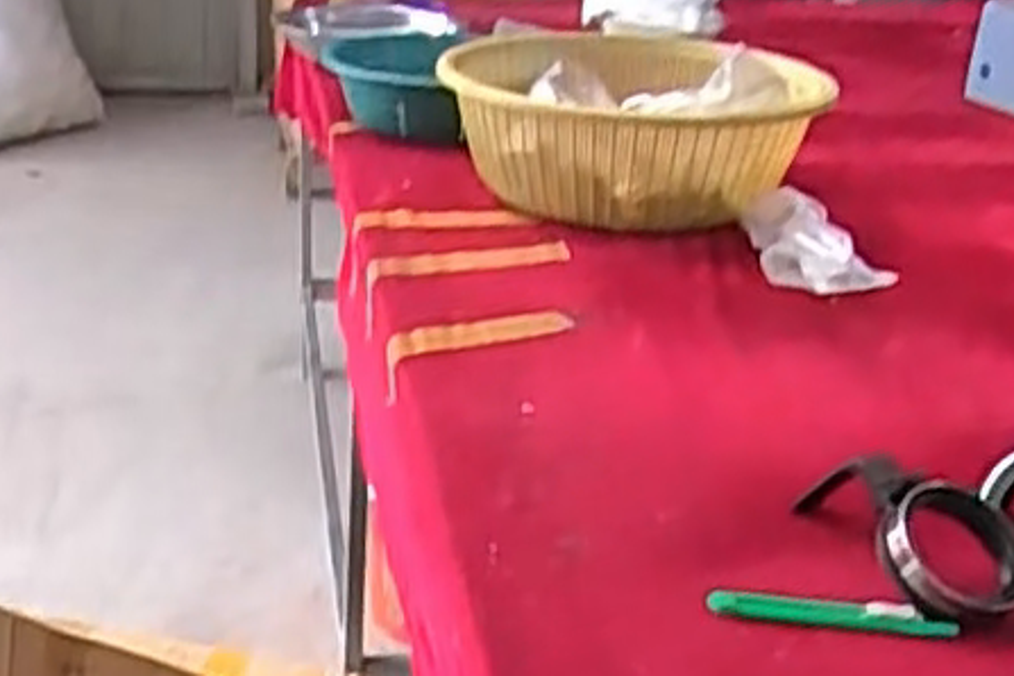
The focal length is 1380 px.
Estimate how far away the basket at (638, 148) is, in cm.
132.5
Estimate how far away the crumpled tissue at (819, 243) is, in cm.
115.8
